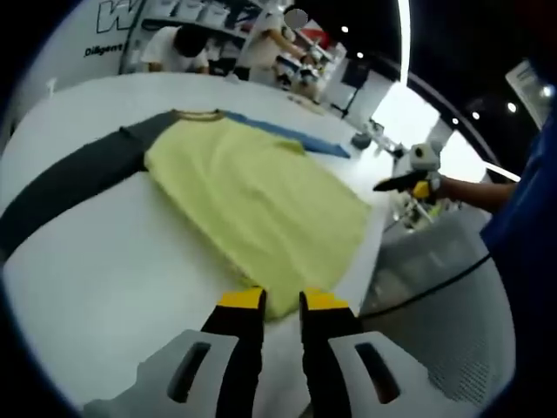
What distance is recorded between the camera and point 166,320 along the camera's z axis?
109 mm

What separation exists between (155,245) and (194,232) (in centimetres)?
4.9

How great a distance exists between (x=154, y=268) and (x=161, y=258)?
14 mm

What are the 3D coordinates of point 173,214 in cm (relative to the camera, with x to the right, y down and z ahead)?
(-13.0, 0.5, 19.3)

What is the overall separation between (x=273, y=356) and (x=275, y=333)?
0.080 ft

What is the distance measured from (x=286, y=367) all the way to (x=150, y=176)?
291 mm

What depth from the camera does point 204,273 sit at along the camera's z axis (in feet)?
0.53

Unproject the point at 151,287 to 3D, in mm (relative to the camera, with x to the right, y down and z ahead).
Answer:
(-115, 68, 122)

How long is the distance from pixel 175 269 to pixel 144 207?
0.303 feet

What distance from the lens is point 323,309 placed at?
0.09m

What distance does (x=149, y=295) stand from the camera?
11.5 cm

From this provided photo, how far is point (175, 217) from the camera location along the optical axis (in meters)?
0.19

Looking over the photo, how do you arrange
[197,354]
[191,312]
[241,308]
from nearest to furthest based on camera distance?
[197,354]
[241,308]
[191,312]

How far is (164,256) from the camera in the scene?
0.15 meters

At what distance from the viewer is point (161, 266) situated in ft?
0.46

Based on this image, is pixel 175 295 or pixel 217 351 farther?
pixel 175 295

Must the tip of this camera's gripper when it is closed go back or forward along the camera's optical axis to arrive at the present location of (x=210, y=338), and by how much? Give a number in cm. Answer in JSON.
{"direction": "back", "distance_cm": 6.7}

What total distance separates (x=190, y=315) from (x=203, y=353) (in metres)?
0.09

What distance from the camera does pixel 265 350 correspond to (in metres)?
0.13

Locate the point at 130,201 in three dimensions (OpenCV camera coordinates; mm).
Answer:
(-188, -10, 171)

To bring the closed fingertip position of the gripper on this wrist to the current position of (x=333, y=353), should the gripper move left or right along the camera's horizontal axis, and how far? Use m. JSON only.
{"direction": "right", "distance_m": 0.021}

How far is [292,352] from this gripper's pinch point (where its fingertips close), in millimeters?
83

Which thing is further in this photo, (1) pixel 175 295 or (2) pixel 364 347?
(1) pixel 175 295

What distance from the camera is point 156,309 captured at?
0.362ft

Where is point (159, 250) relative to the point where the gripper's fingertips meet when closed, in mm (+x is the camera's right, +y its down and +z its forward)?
(-121, -10, 28)

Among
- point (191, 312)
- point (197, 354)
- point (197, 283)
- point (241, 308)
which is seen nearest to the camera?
point (197, 354)
